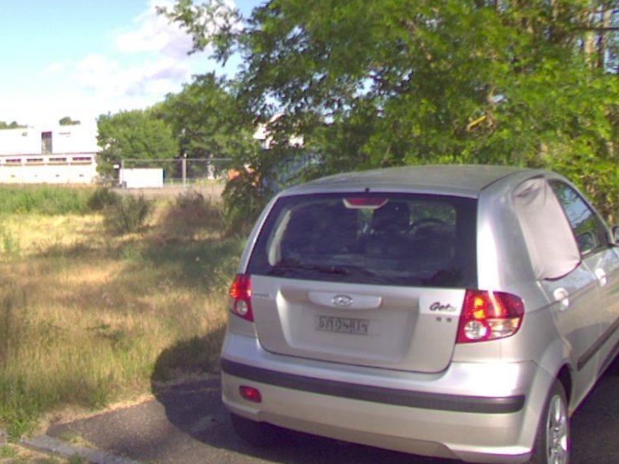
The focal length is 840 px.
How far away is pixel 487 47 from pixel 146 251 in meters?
7.24

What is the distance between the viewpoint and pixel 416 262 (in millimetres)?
4412

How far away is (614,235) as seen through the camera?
5735 mm

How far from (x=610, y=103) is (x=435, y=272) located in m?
4.05

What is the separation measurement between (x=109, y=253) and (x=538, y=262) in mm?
10813

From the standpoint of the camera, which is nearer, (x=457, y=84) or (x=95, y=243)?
(x=457, y=84)

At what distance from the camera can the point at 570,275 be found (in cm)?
416

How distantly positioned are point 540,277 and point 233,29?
7.75 meters

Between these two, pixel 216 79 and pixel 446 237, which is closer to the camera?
pixel 446 237

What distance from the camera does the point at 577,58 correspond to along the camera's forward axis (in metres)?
8.90

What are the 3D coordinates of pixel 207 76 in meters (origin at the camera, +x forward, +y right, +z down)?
(10.18, -1.24, -1.84)

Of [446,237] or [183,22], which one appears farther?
[183,22]

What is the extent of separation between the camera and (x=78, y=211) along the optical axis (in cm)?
2201

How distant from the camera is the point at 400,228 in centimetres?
534

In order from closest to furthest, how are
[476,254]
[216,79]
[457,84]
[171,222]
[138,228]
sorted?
[476,254]
[457,84]
[216,79]
[138,228]
[171,222]

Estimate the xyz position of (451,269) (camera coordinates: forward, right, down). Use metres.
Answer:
(4.29, 0.66, 0.16)

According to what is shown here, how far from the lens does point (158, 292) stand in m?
9.52

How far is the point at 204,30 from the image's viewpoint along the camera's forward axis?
37.1ft

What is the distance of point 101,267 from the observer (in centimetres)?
1182

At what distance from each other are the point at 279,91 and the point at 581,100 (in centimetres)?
321

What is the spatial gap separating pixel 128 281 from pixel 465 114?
14.2 ft

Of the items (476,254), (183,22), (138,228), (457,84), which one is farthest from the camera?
(138,228)

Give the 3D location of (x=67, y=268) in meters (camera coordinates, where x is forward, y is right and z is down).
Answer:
(11.87, -3.49, 0.53)
